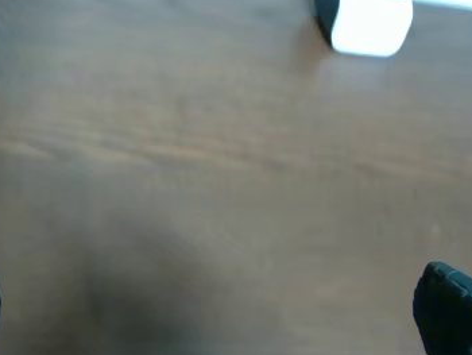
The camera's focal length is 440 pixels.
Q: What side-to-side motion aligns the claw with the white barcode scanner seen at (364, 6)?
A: right by 17.3 cm
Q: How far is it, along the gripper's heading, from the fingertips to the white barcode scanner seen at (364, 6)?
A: 41.2 cm
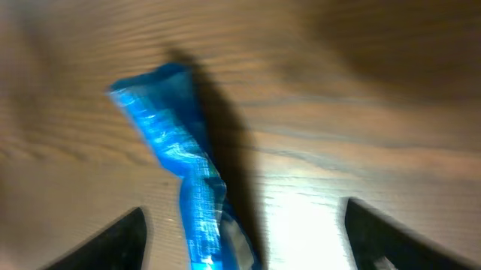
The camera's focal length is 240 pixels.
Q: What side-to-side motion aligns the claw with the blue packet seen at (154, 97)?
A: left by 5.8 cm
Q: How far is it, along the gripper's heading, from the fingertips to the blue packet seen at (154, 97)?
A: 9.0 cm
